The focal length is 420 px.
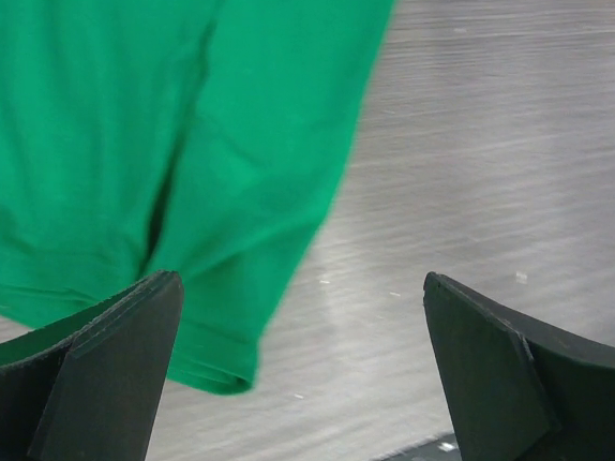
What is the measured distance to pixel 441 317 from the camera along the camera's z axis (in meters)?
0.13

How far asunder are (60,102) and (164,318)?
0.16m

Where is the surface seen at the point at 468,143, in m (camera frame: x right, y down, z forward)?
(0.120, -0.065, 0.312)

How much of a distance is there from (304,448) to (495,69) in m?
0.31

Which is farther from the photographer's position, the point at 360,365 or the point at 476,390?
the point at 360,365

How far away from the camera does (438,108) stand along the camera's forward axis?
0.30 meters

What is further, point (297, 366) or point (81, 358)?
point (297, 366)

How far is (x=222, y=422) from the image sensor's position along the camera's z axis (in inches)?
9.91

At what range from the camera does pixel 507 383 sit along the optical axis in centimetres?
9.0

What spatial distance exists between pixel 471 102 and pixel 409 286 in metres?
0.15

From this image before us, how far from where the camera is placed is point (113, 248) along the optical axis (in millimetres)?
232

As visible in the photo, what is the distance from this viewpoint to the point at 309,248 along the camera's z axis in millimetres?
269

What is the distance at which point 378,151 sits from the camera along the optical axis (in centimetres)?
28.9

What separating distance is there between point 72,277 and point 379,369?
0.20m

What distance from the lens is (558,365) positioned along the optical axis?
7.2 centimetres

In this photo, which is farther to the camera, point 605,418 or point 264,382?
point 264,382

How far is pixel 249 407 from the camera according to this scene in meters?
0.26

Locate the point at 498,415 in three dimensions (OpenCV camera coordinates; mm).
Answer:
(43, 42, 93)

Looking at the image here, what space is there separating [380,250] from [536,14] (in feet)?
0.78

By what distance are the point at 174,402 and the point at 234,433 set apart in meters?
0.04

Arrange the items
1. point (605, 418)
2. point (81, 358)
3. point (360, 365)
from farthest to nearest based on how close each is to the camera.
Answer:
point (360, 365), point (81, 358), point (605, 418)

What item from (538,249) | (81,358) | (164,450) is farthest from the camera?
(538,249)

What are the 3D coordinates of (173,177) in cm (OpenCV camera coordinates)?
(-7.7, -3.0, 24.2)
